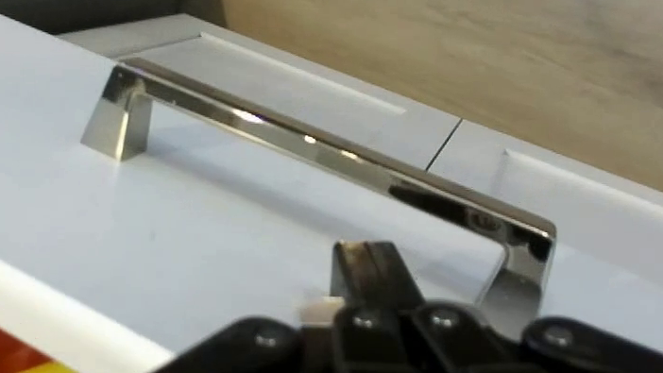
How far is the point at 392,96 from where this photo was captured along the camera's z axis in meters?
0.886

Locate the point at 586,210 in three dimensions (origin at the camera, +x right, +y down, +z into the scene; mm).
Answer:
(260, 25, 759)

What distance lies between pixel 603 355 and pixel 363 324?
0.039 m

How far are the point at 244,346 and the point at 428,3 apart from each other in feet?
2.895

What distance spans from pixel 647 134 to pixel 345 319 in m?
0.881

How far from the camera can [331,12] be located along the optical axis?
98.6 cm

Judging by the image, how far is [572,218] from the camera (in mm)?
722

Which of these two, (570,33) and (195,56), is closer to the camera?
(195,56)

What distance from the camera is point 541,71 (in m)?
0.930

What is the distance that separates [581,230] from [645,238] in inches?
3.55

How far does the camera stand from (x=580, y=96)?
926 millimetres

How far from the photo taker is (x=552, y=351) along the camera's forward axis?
0.122 m

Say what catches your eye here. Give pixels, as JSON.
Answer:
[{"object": "metal bar handle", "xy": [311, 140]}]

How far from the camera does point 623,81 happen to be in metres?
0.907

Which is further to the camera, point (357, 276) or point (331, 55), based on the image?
point (331, 55)

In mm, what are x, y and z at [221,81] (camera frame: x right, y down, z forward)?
(-118, -112, 738)

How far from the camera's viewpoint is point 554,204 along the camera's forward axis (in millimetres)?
738

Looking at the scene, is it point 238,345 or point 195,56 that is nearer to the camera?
point 238,345
